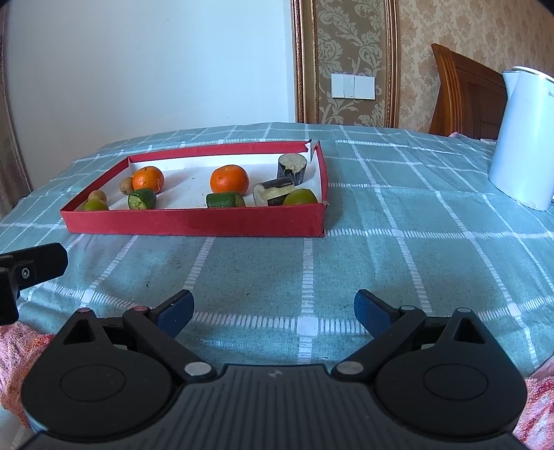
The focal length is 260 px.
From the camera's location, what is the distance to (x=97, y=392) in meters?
0.039

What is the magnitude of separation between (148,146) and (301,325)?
564 mm

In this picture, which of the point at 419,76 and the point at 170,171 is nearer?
the point at 170,171

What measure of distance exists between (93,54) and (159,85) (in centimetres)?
33.2

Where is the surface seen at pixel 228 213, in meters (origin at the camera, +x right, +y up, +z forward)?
(-0.039, 0.014, 0.219)

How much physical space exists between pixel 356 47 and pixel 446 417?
3.282 ft

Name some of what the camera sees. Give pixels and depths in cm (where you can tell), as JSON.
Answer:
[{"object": "red tray", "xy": [194, 221], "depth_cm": 22.9}, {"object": "oranges", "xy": [148, 179], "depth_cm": 30.2}, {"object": "white kettle", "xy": [522, 138]}]

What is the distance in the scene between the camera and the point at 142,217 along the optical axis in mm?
230

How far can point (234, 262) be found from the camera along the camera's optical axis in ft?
0.699

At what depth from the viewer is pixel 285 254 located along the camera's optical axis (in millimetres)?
219

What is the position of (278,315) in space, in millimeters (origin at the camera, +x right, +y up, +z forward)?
(2, -56, 166)

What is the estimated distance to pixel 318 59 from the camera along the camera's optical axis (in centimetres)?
72.8

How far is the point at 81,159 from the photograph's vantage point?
577 mm

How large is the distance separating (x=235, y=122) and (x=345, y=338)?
2.951ft

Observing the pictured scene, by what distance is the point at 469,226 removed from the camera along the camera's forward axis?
24.0cm

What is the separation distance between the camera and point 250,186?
325 millimetres

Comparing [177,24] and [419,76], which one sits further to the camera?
[419,76]

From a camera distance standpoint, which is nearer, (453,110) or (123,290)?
(123,290)
